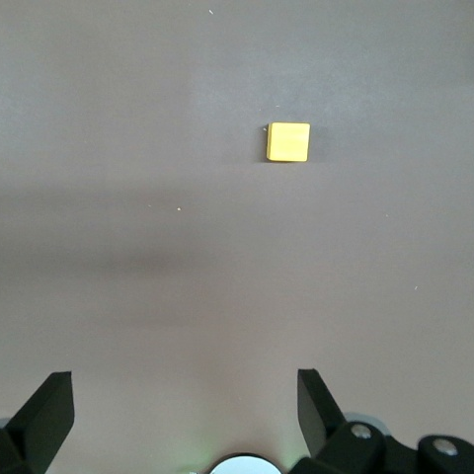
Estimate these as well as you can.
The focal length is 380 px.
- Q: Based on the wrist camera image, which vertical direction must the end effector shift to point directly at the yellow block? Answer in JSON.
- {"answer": "up"}
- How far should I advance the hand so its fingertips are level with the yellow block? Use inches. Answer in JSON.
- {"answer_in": 14.5}
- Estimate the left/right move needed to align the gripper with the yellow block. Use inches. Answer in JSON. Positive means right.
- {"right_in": 4.7}
